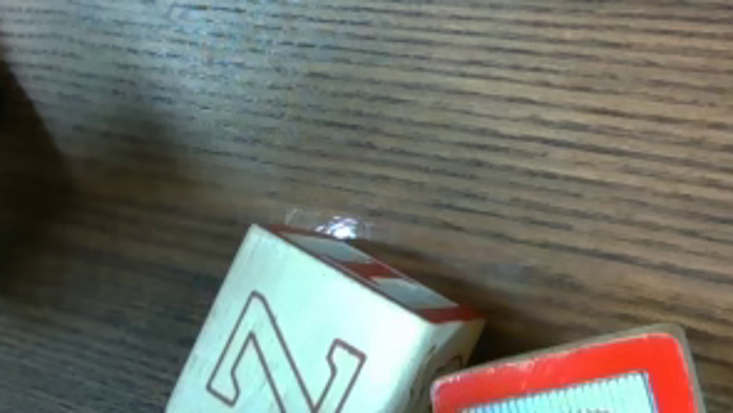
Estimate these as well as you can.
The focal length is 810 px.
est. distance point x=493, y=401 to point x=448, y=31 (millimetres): 65
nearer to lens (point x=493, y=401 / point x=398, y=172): point x=493, y=401
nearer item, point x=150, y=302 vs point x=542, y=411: point x=542, y=411
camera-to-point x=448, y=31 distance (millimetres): 133
